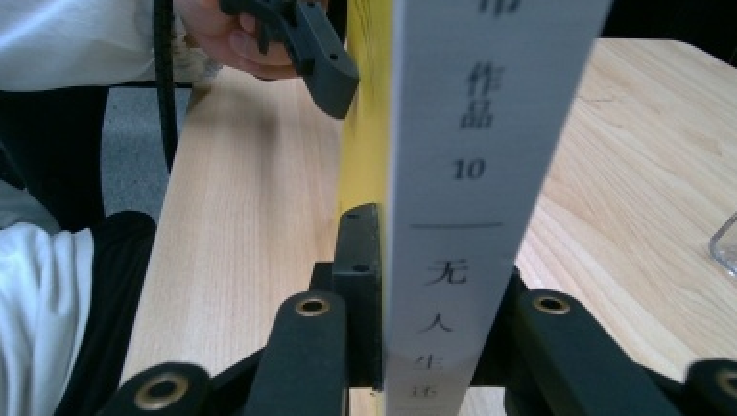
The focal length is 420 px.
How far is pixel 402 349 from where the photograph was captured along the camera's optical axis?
71 millimetres

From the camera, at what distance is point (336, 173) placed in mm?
271

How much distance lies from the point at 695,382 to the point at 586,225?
22.1 centimetres

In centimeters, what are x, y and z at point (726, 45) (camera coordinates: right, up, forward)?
(105.0, 47.9, 120.3)

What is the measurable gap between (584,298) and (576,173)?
11.6cm

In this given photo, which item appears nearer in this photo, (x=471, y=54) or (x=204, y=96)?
(x=471, y=54)

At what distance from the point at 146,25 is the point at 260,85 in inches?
3.82

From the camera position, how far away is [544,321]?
0.067 metres

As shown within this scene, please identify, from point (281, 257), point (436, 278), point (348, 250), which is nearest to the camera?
point (436, 278)

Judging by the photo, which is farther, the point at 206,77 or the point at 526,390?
the point at 206,77

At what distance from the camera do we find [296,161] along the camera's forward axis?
0.278 meters

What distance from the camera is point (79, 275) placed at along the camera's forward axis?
0.268 metres

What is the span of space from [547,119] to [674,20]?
62.20 inches

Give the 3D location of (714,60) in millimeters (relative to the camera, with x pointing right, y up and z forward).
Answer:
(420, 179, 497)

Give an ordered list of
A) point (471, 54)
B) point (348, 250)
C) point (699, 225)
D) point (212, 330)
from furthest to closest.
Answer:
point (699, 225) → point (212, 330) → point (348, 250) → point (471, 54)

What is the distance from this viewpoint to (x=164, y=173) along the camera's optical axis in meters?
1.217

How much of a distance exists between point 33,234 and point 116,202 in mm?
936

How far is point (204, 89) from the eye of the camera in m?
0.340

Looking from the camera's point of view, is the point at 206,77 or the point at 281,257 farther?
the point at 206,77

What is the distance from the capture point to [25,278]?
244mm

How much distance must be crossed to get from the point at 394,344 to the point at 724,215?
31.3 centimetres

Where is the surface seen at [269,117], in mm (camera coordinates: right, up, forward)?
(-74, 68, 316)

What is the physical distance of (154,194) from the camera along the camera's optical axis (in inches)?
45.21
